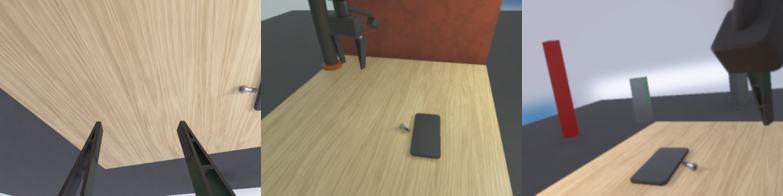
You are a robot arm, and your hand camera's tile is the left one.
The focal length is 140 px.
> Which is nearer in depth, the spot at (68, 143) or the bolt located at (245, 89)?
Between the spot at (68, 143) and the bolt located at (245, 89), the one closer to the camera is the bolt located at (245, 89).
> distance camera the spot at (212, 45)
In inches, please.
From the lens, the spot at (212, 45) is about 8.4 inches away.
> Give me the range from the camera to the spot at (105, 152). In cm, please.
The distance from the camera to the spot at (105, 152) is 46.1 centimetres.
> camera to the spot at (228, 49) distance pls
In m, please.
The spot at (228, 49) sits 0.218 metres from the camera.
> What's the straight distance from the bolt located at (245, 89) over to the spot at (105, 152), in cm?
A string stretched from the bolt located at (245, 89) to the spot at (105, 152) would measure 41.7 centimetres.
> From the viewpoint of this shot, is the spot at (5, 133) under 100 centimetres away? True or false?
false
